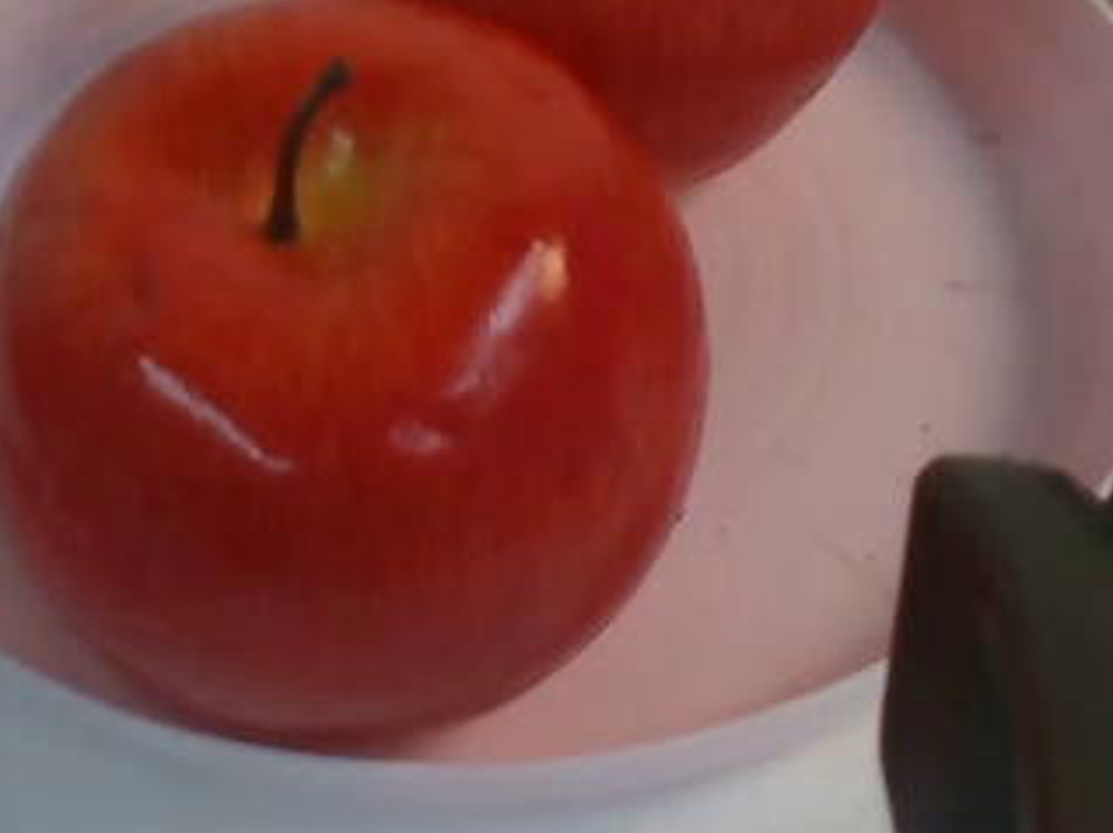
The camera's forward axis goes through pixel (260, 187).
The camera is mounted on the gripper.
Query: where is the apple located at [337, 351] relative to the camera? answer as x, y, z in centimetres, using x right, y down, z forward.
Result: [0.8, 1.6, 20.7]
